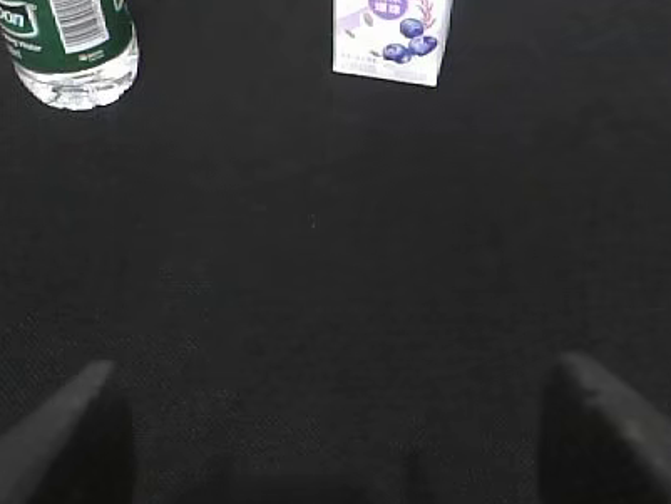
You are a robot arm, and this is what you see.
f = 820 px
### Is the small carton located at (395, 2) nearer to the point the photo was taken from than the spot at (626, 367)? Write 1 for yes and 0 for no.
0

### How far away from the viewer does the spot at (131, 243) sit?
~33.3 cm.

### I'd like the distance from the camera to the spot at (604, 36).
~40.6 cm.

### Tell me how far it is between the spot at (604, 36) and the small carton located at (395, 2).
~11.6 cm.

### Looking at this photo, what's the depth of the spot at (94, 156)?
~36.3 cm.

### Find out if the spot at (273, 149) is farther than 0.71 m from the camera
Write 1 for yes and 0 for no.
0

